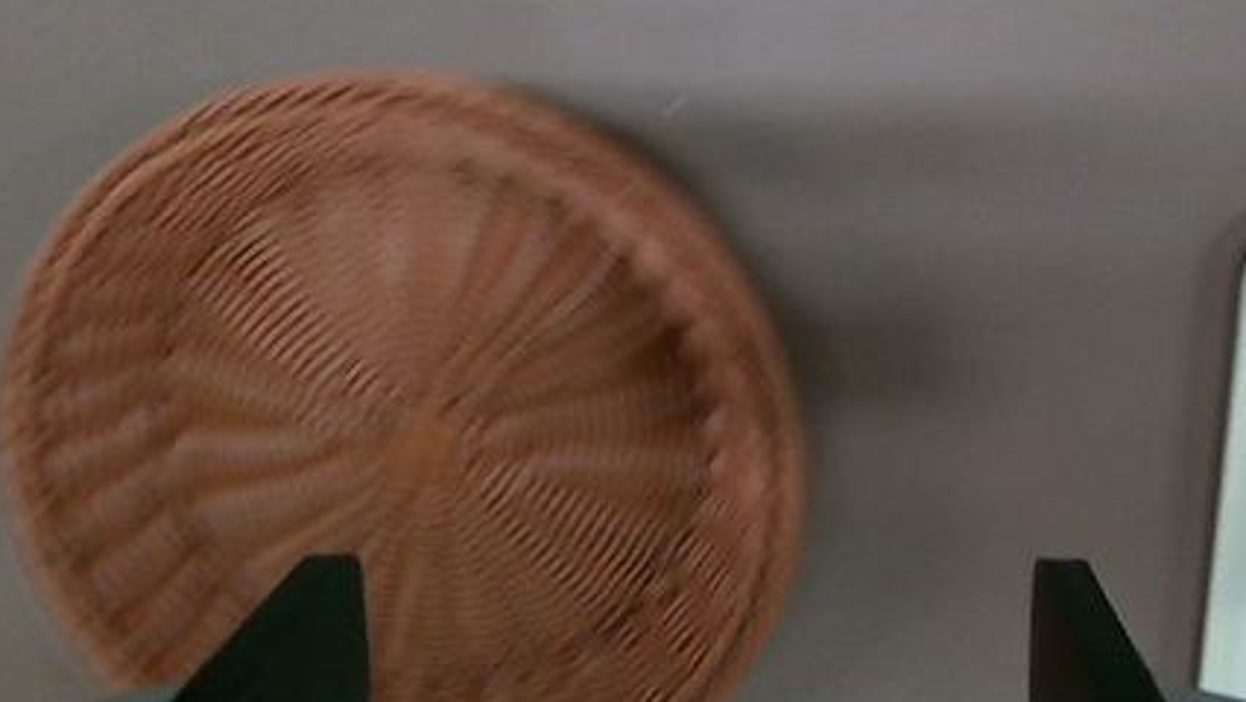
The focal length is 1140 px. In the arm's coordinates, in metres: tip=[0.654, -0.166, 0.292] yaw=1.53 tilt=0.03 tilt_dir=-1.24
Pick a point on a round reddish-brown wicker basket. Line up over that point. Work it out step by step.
Round reddish-brown wicker basket: pixel (396, 320)
Going straight down, the gripper lands at: (773, 219)
Offset right in the picture ≈ -0.146 m
Offset up in the picture ≈ -0.037 m
Picture right, in the arm's axes = (cos(yaw), sin(yaw)) = (cos(1.53), sin(1.53)) = (0.041, 0.999)
Picture up, in the arm's axes = (-sin(yaw), cos(yaw)) = (-0.999, 0.041)
Move = offset right × picture right + offset up × picture up = -0.146 × (0.041, 0.999) + (-0.037) × (-0.999, 0.041) = (0.031, -0.147) m
New position = tip + move = (0.654, -0.166) + (0.031, -0.147) = (0.685, -0.313) m
Distance to move = √(0.031² + (-0.147)²) = 0.150 m
Lined up already (within 0.02 m)? 0.150 ≥ 0.02, so no
